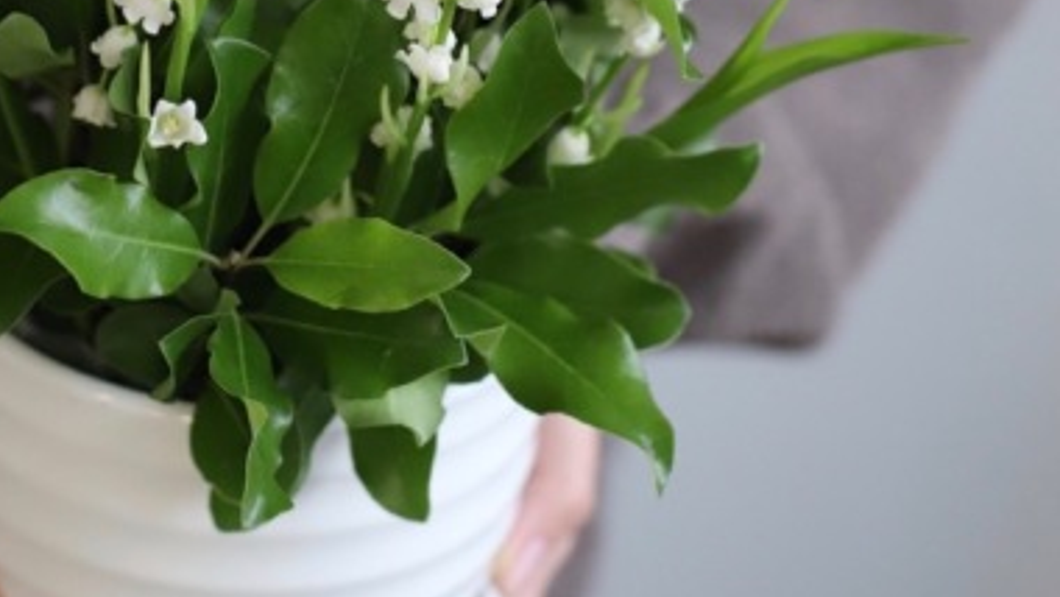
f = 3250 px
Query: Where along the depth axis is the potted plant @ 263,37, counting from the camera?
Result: 27.9 inches.
